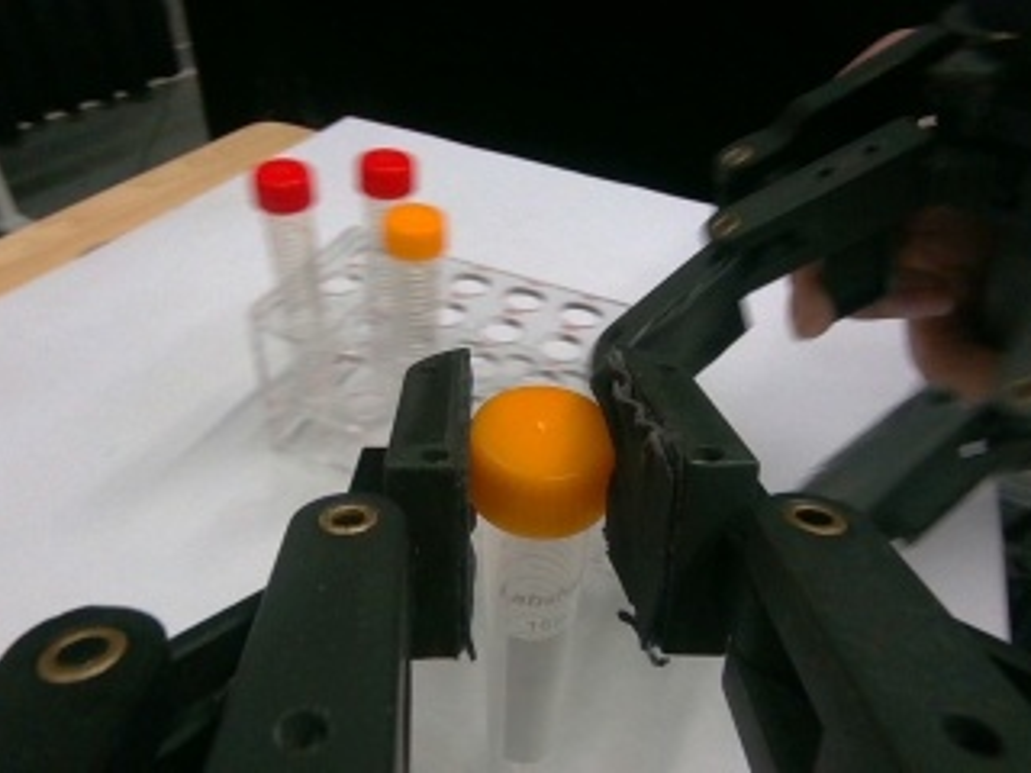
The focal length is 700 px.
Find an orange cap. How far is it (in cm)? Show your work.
Pixel: (414, 220)
Edge pixels: (385, 231), (443, 231)
Span in the image = 443 - 385 = 58 px
Real span ≈ 1.8 cm
Distance from the camera = focal length * real span / span in the image = 700 * 1.8 / 58 = 21.7 cm
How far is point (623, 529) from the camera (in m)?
0.087
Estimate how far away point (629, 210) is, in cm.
50.0
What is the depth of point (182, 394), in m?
0.336
